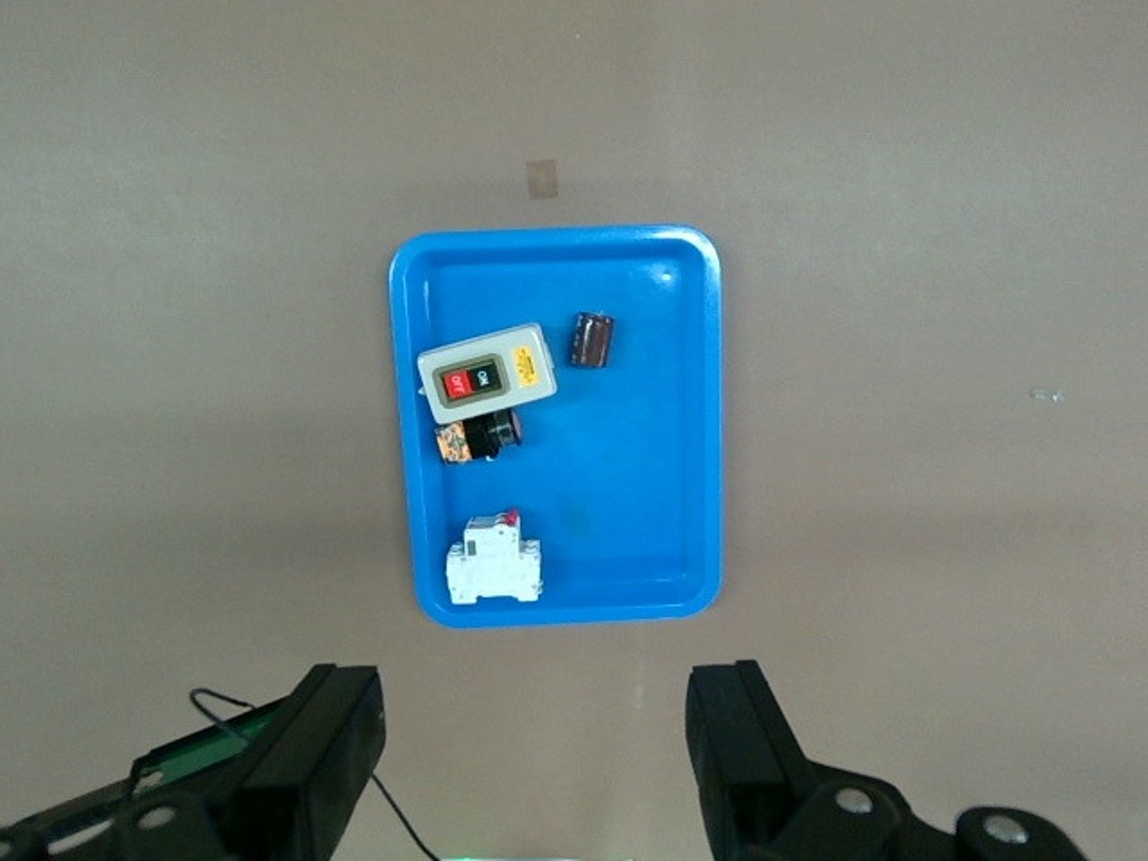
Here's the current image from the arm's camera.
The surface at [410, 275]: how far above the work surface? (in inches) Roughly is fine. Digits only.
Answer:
1
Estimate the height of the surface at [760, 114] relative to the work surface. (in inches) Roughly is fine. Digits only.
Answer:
0
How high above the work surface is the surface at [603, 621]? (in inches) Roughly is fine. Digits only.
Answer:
1
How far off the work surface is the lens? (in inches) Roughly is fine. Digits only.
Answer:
23
